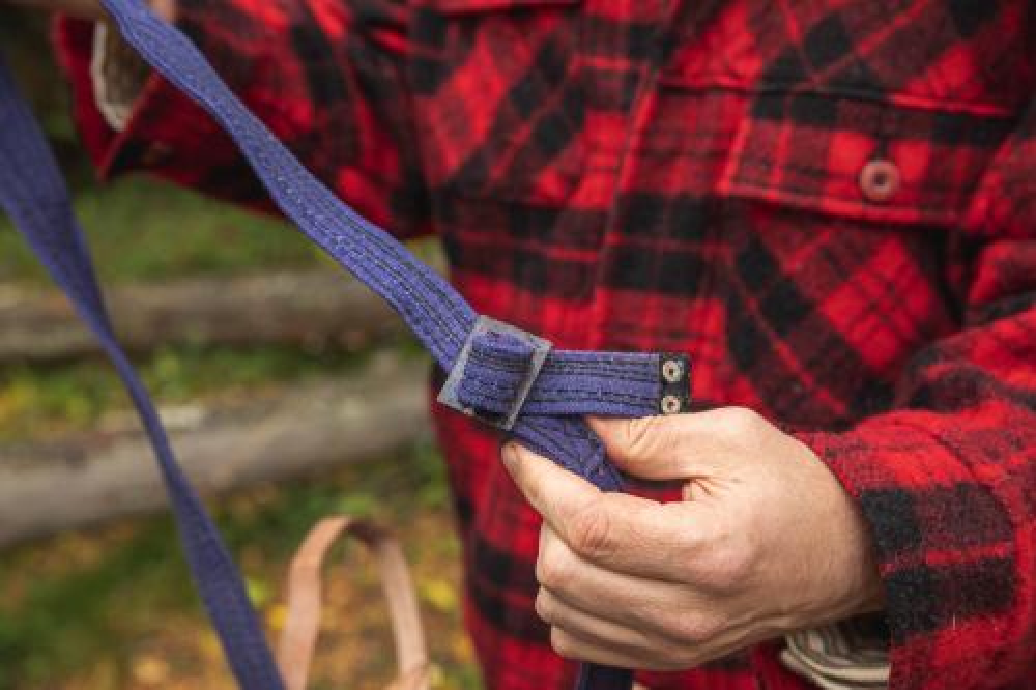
What's the distance from my viewpoint to the metal buckle? Answer in cm.
65.1 cm
What depth would a depth sensor at the camera report for the spot at (307, 5)? Answer in cm.
95.5 cm
camera distance: the spot at (958, 212) less than the strap slider?
nope
Tell me the distance from the viewpoint to the shirt pocket flap near (860, 158). Answer in cm.
79.6 cm
Guess how far the spot at (823, 469) is from the lens. Answer in cm.
68.0 cm
does the spot at (771, 266) sit further than 100 cm away from the lens
nope
Not the pixel distance, the real one: how far is the shirt pocket flap near (860, 158) from the strap slider near (494, 371)? Answer in cm.
24.4 cm
